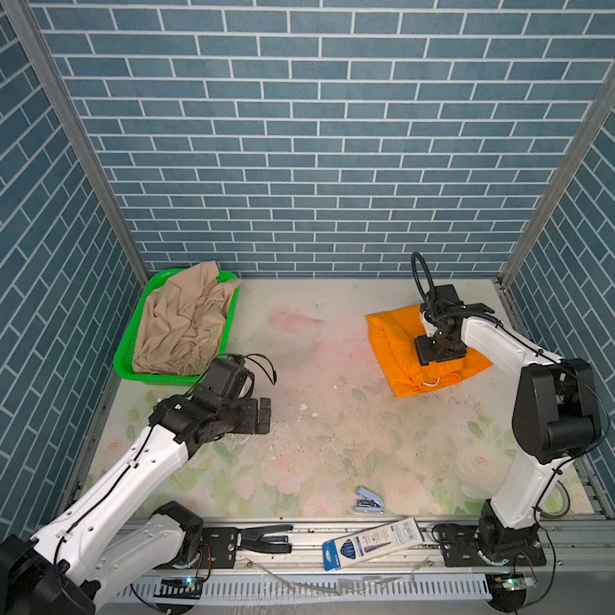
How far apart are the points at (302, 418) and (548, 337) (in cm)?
72.8
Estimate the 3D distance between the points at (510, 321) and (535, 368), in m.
0.717
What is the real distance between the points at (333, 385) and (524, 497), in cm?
50.0
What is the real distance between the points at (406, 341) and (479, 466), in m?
0.345
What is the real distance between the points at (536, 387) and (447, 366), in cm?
48.0
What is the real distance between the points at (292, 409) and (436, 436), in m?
0.356
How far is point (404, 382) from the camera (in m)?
0.984
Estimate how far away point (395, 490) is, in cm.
82.7
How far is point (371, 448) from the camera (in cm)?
88.8
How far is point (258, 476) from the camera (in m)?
0.852
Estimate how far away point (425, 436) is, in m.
0.907
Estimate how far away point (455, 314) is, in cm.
69.7
